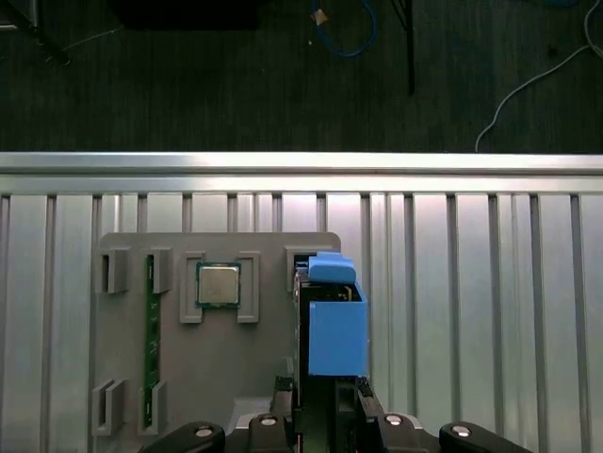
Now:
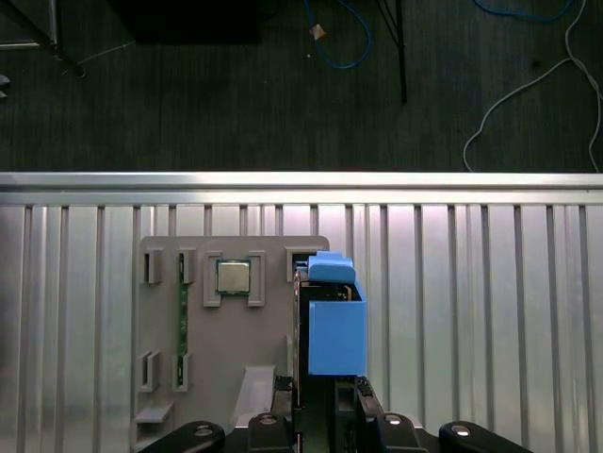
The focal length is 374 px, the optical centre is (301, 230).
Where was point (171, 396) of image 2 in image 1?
[137, 439]
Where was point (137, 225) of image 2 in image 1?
[97, 219]
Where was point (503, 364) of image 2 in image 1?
[559, 394]
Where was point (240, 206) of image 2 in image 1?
[228, 194]
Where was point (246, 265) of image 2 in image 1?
[235, 270]
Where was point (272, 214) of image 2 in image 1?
[269, 205]
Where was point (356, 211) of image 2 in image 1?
[374, 202]
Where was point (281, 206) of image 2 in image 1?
[279, 195]
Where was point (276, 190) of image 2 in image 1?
[273, 175]
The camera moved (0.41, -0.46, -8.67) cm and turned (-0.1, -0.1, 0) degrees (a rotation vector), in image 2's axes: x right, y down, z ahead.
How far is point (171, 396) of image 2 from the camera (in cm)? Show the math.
In image 1: (137, 439)
Lens distortion: small
With the camera's turn undone = (137, 439) rotated by (0.1, 0.1, 0) degrees = (138, 438)
Shift in y = 438 - 396 = 42 px
Pixels from centre = 438 - 230 = 208 px
Depth = (focal length · move down - pixels from centre · move ahead) / shift = (374 · (-0.46) - 208 · (-8.67)) / 42 = (-172.04 - (-1803.36)) / 42 = 1631.32 / 42 = 38.8 cm
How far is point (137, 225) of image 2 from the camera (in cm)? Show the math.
In image 1: (97, 219)
Lens distortion: small
With the camera's turn undone = (97, 219) rotated by (0.1, 0.1, 0) degrees = (98, 218)
Shift in x = 98 - 137 = -39 px
Pixels from centre = 98 - 301 = -203 px
Depth = (focal length · move right - pixels from centre · move ahead) / shift = (374 · 0.41 - (-203) · (-8.67)) / (-39) = (153.34 - 1760.01) / (-39) = -1606.67 / (-39) = 41.2 cm
